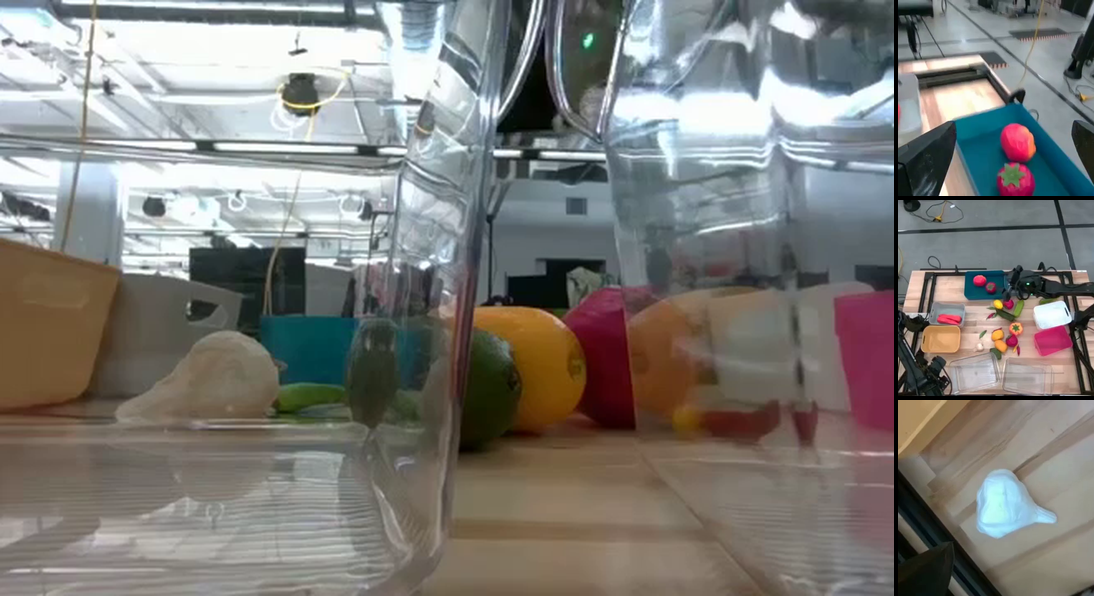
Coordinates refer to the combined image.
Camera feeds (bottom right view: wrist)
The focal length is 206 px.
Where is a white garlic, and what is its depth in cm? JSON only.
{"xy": [1006, 504], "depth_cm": 18.2}
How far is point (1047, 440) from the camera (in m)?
0.182
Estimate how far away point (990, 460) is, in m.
0.199
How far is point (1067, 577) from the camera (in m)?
0.224
